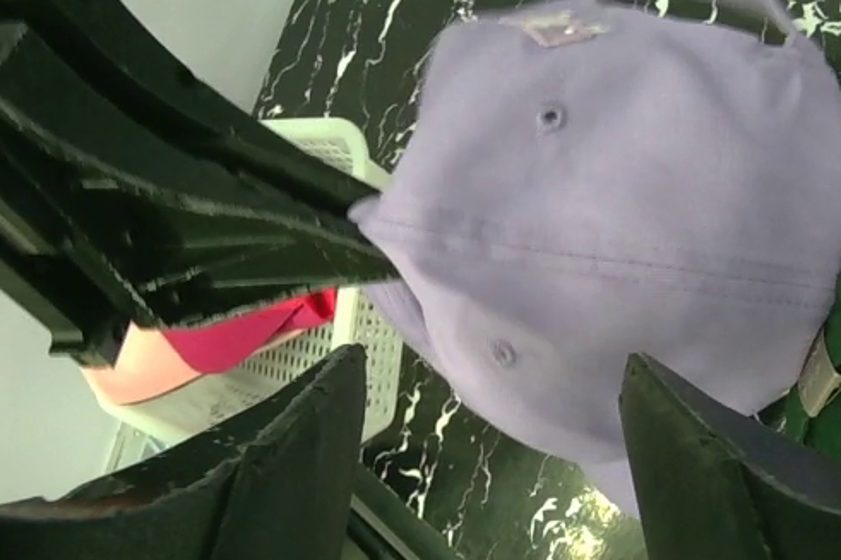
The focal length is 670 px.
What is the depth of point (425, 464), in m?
0.528
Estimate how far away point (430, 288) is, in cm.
18.8
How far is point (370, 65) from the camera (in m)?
0.609
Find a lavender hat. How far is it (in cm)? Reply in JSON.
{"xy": [627, 180], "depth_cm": 18.3}
